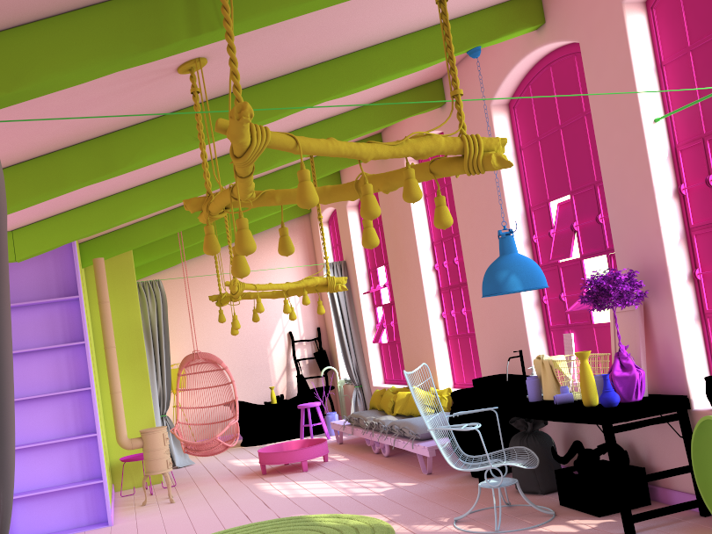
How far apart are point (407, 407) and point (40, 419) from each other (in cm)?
411

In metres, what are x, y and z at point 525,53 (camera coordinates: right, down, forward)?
(1.46, -1.85, 6.86)

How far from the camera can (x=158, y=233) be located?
936cm

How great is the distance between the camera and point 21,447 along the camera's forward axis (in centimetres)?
752

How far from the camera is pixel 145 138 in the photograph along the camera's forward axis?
214 inches

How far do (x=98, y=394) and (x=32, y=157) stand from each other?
4.60 metres

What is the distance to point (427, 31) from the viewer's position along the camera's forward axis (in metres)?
6.19

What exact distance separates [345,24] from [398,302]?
570 centimetres

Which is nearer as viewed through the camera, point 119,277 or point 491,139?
point 491,139

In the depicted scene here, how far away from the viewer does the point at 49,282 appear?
8.01m

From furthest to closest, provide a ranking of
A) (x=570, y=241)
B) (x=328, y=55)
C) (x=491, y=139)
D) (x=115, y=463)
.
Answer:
(x=115, y=463) → (x=570, y=241) → (x=328, y=55) → (x=491, y=139)

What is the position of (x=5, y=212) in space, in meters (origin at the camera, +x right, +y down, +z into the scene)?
(-1.60, -0.25, 3.51)

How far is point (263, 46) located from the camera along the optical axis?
16.3 ft

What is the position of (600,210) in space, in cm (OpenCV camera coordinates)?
(199, -46, 643)

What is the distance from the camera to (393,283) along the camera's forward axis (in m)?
10.6

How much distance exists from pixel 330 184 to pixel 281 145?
8.82 metres

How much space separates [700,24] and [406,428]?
5003 mm

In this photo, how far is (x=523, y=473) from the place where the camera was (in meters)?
6.56

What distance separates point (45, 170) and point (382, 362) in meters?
7.55

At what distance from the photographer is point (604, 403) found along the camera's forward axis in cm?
527

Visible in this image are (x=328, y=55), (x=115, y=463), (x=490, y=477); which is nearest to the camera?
(x=328, y=55)

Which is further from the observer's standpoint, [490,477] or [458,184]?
[458,184]
